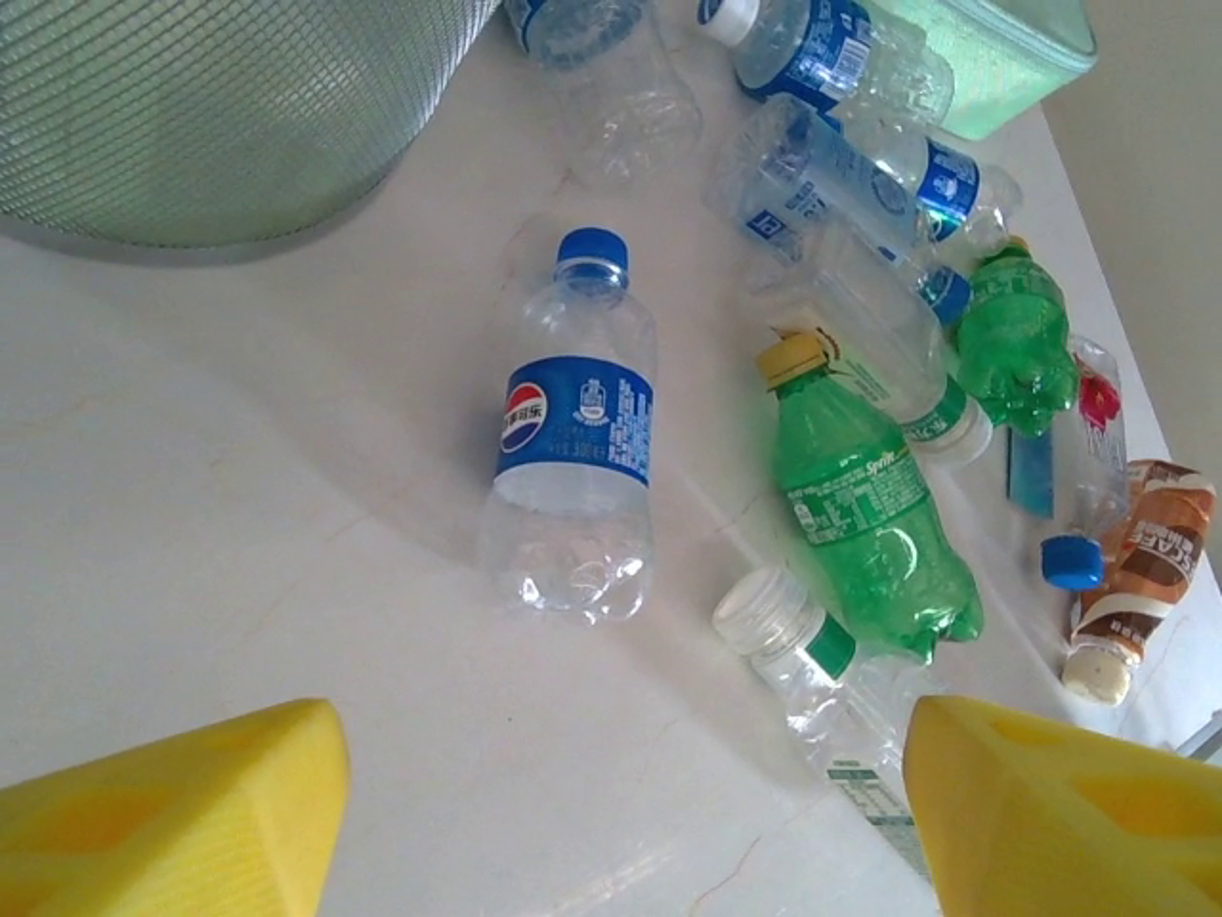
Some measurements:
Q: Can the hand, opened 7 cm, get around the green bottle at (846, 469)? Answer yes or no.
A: Yes
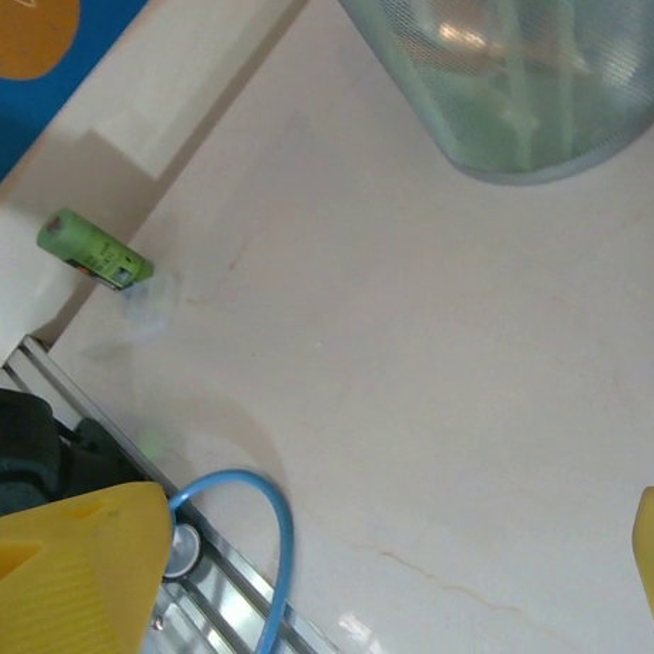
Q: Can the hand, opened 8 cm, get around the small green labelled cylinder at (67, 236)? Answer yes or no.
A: Yes
